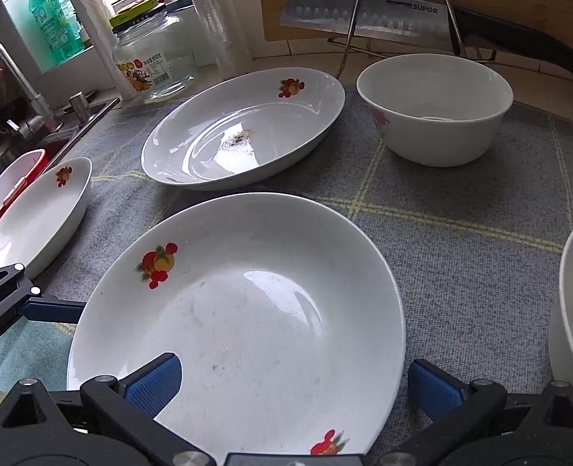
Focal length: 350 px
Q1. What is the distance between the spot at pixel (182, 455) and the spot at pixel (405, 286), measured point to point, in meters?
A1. ~0.154 m

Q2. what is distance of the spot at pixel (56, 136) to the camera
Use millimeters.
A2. ~580 mm

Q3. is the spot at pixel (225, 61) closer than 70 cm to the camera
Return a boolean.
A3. true

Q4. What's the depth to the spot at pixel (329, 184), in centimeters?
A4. ~24.9 cm

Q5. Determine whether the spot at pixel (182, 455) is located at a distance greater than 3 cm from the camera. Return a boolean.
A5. true

